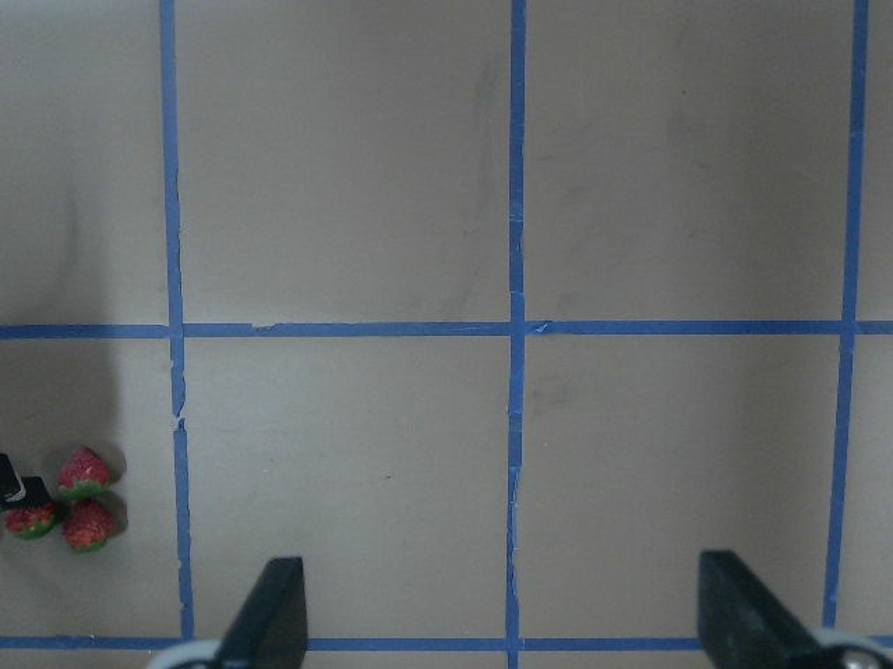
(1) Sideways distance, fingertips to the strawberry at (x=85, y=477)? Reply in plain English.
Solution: Centering the tool tip on the strawberry at (x=85, y=477) calls for a sideways translation of 26.6 centimetres to the left.
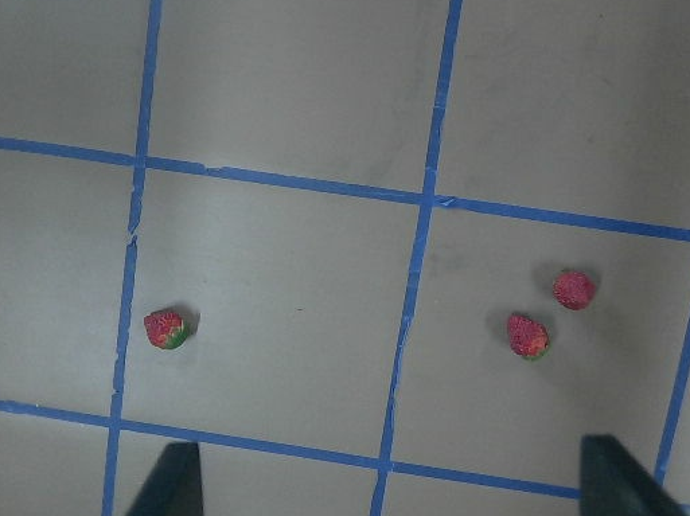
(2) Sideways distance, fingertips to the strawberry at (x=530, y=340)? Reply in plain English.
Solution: Centering the tool tip on the strawberry at (x=530, y=340) calls for a sideways translation of 13.8 centimetres to the right.
